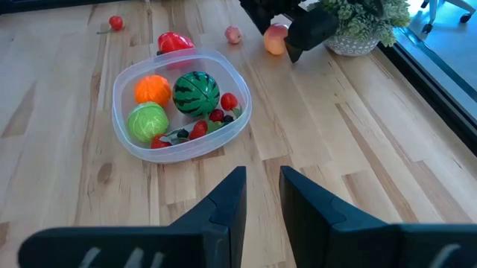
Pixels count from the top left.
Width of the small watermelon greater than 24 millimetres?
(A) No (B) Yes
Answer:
(B) Yes
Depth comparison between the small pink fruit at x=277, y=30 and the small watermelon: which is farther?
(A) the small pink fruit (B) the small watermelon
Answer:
(A) the small pink fruit
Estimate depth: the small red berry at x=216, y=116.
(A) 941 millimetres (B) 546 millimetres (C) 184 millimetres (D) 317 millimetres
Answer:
(D) 317 millimetres
